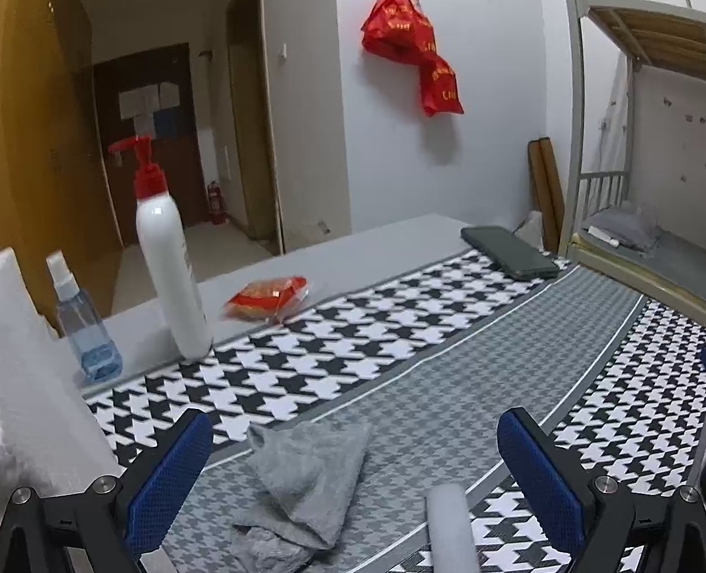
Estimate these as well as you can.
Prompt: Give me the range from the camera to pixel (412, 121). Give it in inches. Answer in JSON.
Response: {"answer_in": 54.7}

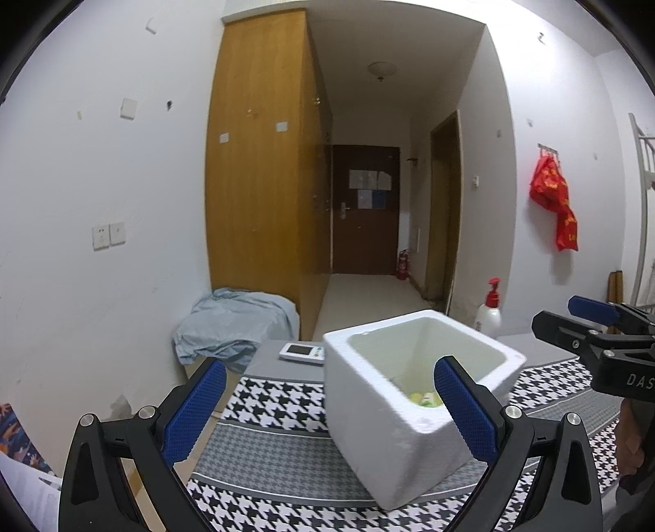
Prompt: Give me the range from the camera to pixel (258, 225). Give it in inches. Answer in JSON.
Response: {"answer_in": 54.6}

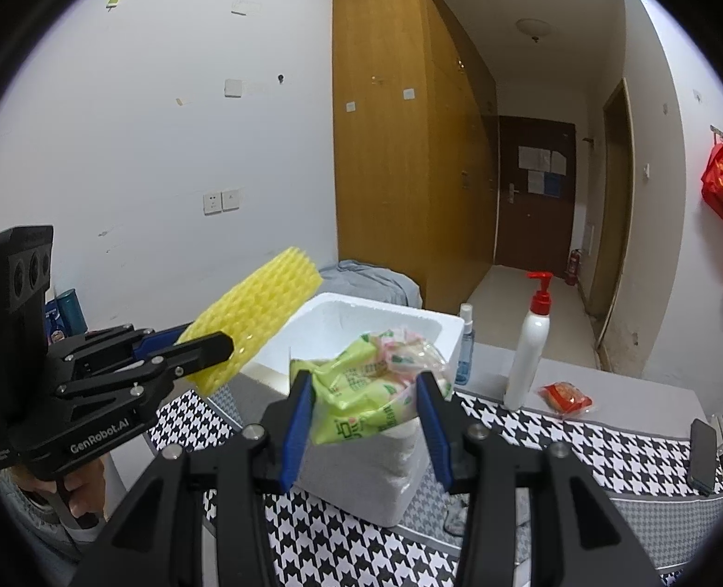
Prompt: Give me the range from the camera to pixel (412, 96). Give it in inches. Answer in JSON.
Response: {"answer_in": 46.5}

